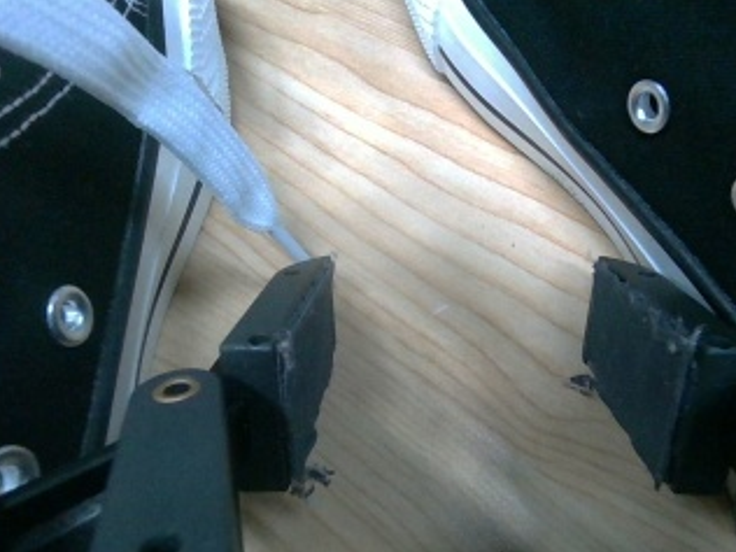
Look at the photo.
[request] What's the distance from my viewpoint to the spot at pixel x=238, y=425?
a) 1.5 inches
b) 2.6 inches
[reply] b
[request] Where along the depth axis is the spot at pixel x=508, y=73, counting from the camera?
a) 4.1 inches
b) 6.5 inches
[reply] a
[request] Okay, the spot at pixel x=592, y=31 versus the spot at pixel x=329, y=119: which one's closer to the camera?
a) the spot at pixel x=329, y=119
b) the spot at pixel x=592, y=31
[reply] b
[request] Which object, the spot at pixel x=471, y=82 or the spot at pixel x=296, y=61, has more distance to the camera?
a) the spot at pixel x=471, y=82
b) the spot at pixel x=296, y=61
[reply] b
